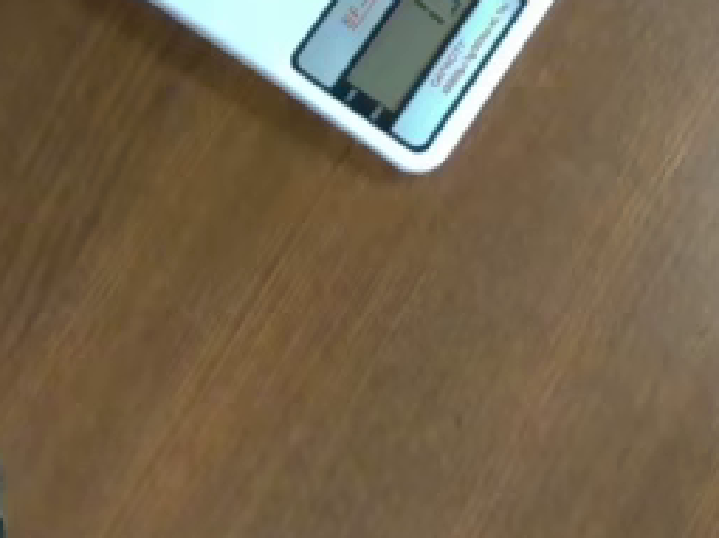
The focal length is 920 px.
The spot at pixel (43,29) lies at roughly 336 millimetres from the camera.
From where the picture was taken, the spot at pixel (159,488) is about 321 millimetres away.
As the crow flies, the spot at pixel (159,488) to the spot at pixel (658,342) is 178 millimetres.
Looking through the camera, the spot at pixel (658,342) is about 316 millimetres away.
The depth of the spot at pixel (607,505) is 313 millimetres.
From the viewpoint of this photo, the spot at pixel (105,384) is 325 millimetres away.
